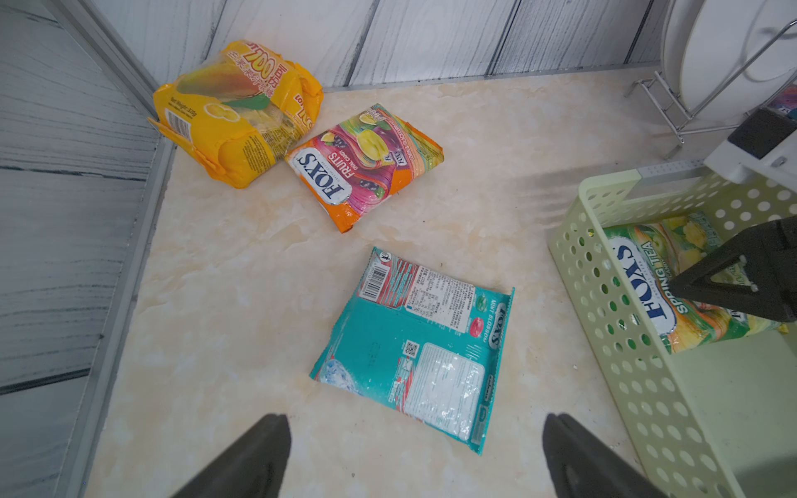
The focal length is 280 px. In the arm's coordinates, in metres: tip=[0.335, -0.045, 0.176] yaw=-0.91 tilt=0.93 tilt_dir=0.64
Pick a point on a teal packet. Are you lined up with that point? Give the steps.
Teal packet: pixel (413, 350)
Spot straight below the gripper: (404, 416)
Gap right in the image ≈ 0.009 m
Gap up in the image ≈ 0.050 m
Image right, in the arm's axes = (cos(yaw), sin(yaw)) = (cos(-0.91), sin(-0.91)) = (0.614, -0.790)
Image up, in the arm's axes = (-sin(yaw), cos(yaw)) = (0.790, 0.614)
Move = gap right × image right + gap up × image up = 0.009 × (0.614, -0.790) + 0.050 × (0.790, 0.614) = (0.045, 0.024) m
Target = tip + move = (0.335, -0.045) + (0.045, 0.024) = (0.380, -0.021) m
Length of the move = √(0.045² + 0.024²) = 0.051 m
Lined up (within 0.02 m)? 0.051 ≥ 0.02, so no
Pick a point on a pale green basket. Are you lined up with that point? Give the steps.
Pale green basket: pixel (707, 403)
Spot straight below the gripper: (404, 416)
Gap right in the image ≈ 0.266 m
Gap up in the image ≈ 0.007 m
Image right, in the arm's axes = (cos(yaw), sin(yaw)) = (cos(-0.91), sin(-0.91)) = (0.614, -0.790)
Image up, in the arm's axes = (-sin(yaw), cos(yaw)) = (0.790, 0.614)
Move = gap right × image right + gap up × image up = 0.266 × (0.614, -0.790) + 0.007 × (0.790, 0.614) = (0.169, -0.206) m
Target = tip + move = (0.335, -0.045) + (0.169, -0.206) = (0.504, -0.251) m
Length of the move = √(0.169² + (-0.206)²) = 0.266 m
Lined up (within 0.02 m)? 0.266 ≥ 0.02, so no
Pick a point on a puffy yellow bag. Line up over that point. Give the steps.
Puffy yellow bag: pixel (236, 111)
Spot straight below the gripper: (404, 416)
Gap right in the image ≈ -0.191 m
Gap up in the image ≈ 0.290 m
Image right, in the arm's axes = (cos(yaw), sin(yaw)) = (cos(-0.91), sin(-0.91)) = (0.614, -0.790)
Image up, in the arm's axes = (-sin(yaw), cos(yaw)) = (0.790, 0.614)
Move = gap right × image right + gap up × image up = -0.191 × (0.614, -0.790) + 0.290 × (0.790, 0.614) = (0.112, 0.329) m
Target = tip + move = (0.335, -0.045) + (0.112, 0.329) = (0.447, 0.284) m
Length of the move = √(0.112² + 0.329²) = 0.348 m
Lined up already (within 0.02 m)? 0.348 ≥ 0.02, so no
